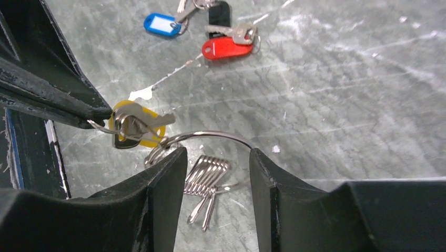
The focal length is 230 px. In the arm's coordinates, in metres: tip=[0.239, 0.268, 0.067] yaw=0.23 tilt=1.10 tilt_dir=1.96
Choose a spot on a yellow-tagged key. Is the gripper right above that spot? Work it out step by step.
Yellow-tagged key: pixel (138, 125)
Where the gripper would land: (239, 158)
Error right in the image ≈ -0.028 m
Error up in the image ≈ 0.011 m
Image right, in the arm's axes = (cos(yaw), sin(yaw)) = (cos(0.23), sin(0.23)) = (0.974, 0.228)
Image up, in the arm's axes = (-sin(yaw), cos(yaw)) = (-0.228, 0.974)
Move = error right × image right + error up × image up = -0.028 × (0.974, 0.228) + 0.011 × (-0.228, 0.974) = (-0.030, 0.004) m
Goal = tip + move = (0.239, 0.268) + (-0.030, 0.004) = (0.209, 0.272) m
Distance to move = √((-0.030)² + 0.004²) = 0.030 m
Lined up (within 0.02 m)? 0.030 ≥ 0.02, so no
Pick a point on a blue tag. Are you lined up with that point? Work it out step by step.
Blue tag: pixel (162, 24)
Where the gripper would land: (239, 158)
Error right in the image ≈ -0.082 m
Error up in the image ≈ 0.141 m
Image right, in the arm's axes = (cos(yaw), sin(yaw)) = (cos(0.23), sin(0.23)) = (0.974, 0.228)
Image up, in the arm's axes = (-sin(yaw), cos(yaw)) = (-0.228, 0.974)
Move = error right × image right + error up × image up = -0.082 × (0.974, 0.228) + 0.141 × (-0.228, 0.974) = (-0.112, 0.119) m
Goal = tip + move = (0.239, 0.268) + (-0.112, 0.119) = (0.127, 0.387) m
Distance to move = √((-0.112)² + 0.119²) = 0.163 m
Lined up (within 0.02 m)? 0.163 ≥ 0.02, so no
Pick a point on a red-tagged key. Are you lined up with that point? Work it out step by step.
Red-tagged key: pixel (227, 48)
Where the gripper would land: (239, 158)
Error right in the image ≈ -0.008 m
Error up in the image ≈ 0.102 m
Image right, in the arm's axes = (cos(yaw), sin(yaw)) = (cos(0.23), sin(0.23)) = (0.974, 0.228)
Image up, in the arm's axes = (-sin(yaw), cos(yaw)) = (-0.228, 0.974)
Move = error right × image right + error up × image up = -0.008 × (0.974, 0.228) + 0.102 × (-0.228, 0.974) = (-0.031, 0.098) m
Goal = tip + move = (0.239, 0.268) + (-0.031, 0.098) = (0.208, 0.366) m
Distance to move = √((-0.031)² + 0.098²) = 0.103 m
Lined up (within 0.02 m)? 0.103 ≥ 0.02, so no
